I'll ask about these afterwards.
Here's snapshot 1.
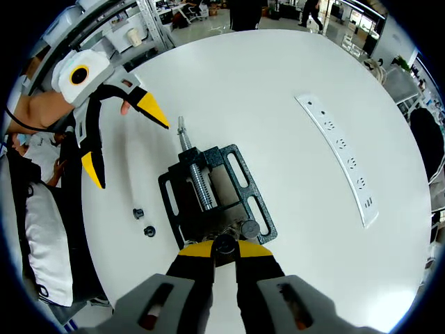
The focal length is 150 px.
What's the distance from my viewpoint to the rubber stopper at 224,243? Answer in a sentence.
The rubber stopper at 224,243 sits about 121 millimeters away.
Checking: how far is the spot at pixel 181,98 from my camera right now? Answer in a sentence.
That's 281 millimeters.
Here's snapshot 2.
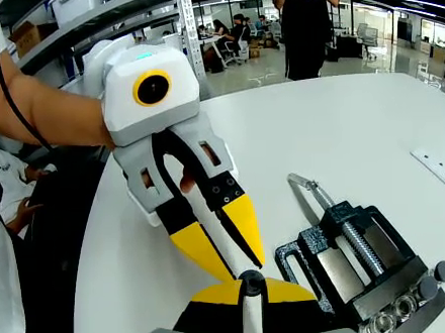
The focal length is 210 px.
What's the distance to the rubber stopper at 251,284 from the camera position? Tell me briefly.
About 118 millimeters.
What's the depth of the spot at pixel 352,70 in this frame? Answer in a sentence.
I'd estimate 2950 millimeters.
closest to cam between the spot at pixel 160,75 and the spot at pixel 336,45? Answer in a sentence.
Pretty sure it's the spot at pixel 160,75.
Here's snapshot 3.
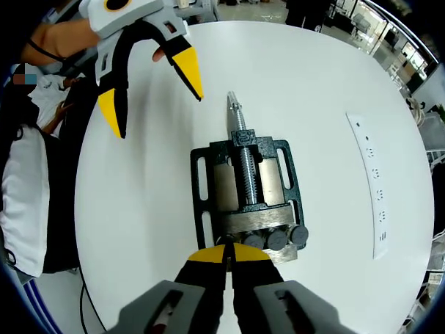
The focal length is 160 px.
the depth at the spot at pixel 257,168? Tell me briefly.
Maybe 178 millimeters.
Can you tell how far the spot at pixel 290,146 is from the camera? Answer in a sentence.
The spot at pixel 290,146 sits about 202 millimeters away.
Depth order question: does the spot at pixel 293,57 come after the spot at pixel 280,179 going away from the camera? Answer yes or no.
yes
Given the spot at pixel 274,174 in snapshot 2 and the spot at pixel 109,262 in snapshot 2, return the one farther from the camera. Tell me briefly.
Farther: the spot at pixel 274,174 in snapshot 2
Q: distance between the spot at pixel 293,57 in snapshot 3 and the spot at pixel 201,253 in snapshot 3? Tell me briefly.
Straight line: 416 millimeters.
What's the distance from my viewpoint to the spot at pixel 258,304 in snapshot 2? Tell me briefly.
166 millimeters.
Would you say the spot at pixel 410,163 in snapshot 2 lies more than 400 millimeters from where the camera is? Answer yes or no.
no
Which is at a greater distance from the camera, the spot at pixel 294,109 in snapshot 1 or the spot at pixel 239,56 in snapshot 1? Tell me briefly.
Farther: the spot at pixel 239,56 in snapshot 1
